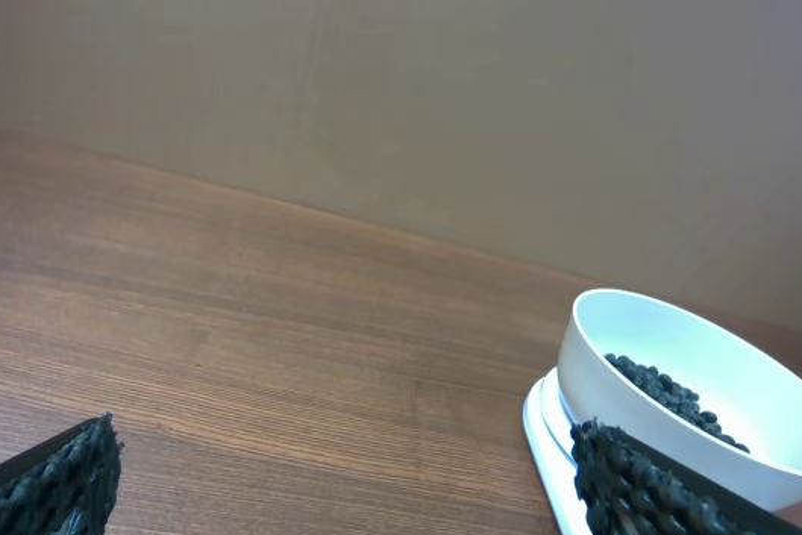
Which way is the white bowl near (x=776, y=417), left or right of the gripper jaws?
Right.

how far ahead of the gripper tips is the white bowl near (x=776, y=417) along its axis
~18.1 centimetres.

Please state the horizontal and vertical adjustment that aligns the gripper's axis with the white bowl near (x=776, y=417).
28.2 centimetres right and 15.8 centimetres down.

